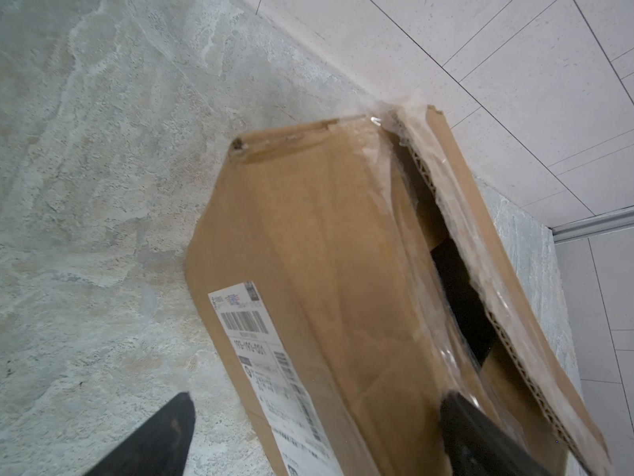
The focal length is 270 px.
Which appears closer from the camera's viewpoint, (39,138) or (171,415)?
(171,415)

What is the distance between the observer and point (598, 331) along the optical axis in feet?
1.870

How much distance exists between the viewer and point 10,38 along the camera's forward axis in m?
0.189

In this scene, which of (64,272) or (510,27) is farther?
(510,27)

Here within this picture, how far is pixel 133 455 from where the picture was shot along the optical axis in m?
0.063

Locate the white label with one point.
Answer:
[269,371]

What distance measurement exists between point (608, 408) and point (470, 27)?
71.6 cm

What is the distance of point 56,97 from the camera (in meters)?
0.193

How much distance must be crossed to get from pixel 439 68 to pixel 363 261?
40.0 centimetres

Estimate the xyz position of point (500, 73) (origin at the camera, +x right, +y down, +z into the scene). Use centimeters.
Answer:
(25.0, -20.8, 37.7)

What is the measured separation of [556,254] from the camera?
2.204 ft

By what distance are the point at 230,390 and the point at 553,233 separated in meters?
0.822

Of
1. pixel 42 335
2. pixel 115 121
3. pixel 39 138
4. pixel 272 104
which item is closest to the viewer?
pixel 42 335

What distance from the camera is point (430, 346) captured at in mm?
89

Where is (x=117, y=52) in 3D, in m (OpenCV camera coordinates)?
(-0.163, -0.141, 0.225)

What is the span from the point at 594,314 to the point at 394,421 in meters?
0.787

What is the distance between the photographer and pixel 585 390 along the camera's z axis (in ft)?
1.817

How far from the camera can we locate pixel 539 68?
36.5 cm
